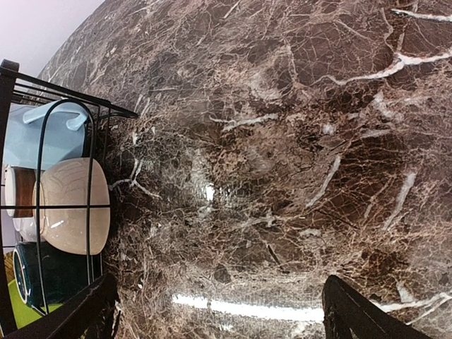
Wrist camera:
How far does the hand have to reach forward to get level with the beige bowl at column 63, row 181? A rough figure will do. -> 5 in from the fingertips.
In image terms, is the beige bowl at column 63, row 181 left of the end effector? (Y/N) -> Y
